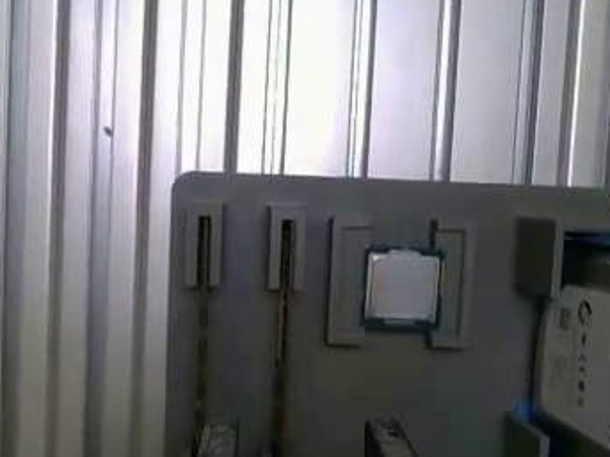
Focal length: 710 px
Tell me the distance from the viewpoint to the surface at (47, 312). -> 322 mm
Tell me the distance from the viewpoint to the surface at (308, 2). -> 328 mm
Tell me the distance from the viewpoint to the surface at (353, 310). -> 318 mm
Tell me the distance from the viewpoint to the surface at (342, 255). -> 317 mm
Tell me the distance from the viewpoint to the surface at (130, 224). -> 324 mm
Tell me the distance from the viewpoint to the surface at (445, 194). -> 329 mm
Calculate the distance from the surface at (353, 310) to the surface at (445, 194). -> 68 mm
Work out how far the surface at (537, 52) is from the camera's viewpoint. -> 339 mm
